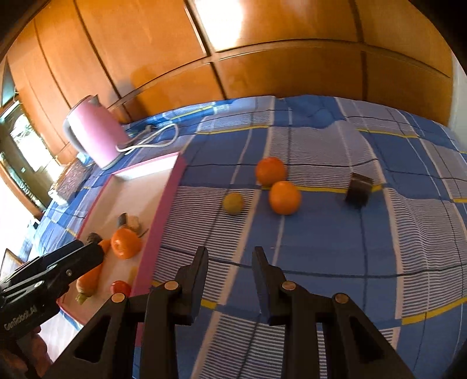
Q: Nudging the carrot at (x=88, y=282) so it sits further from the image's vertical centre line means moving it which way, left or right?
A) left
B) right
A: A) left
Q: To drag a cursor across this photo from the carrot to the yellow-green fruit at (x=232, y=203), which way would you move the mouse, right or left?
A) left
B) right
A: B) right
